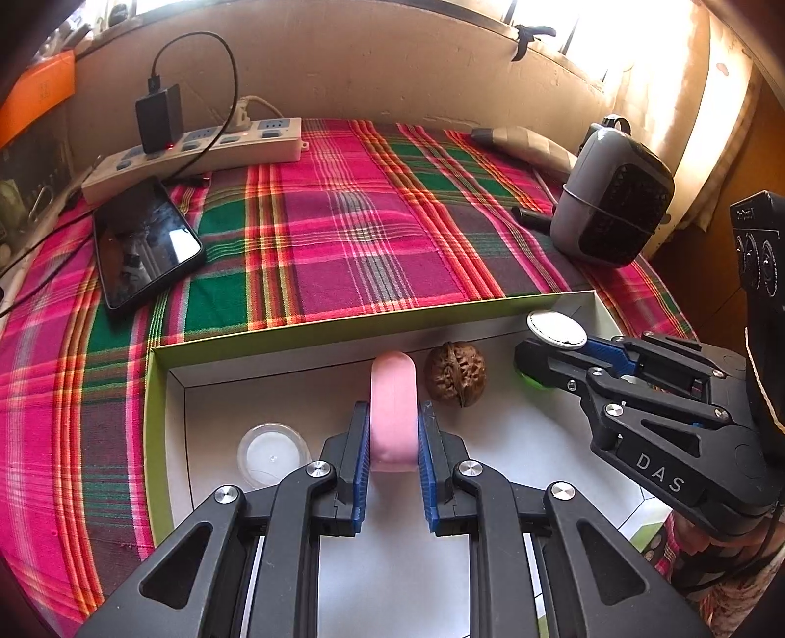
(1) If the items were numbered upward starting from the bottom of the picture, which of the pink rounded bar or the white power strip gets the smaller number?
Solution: the pink rounded bar
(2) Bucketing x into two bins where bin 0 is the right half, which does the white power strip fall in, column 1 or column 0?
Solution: column 1
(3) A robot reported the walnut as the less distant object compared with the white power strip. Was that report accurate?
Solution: yes
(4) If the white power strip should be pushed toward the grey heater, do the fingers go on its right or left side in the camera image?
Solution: left
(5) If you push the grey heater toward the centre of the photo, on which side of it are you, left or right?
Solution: right
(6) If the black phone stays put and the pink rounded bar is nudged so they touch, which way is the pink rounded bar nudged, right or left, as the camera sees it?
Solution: left
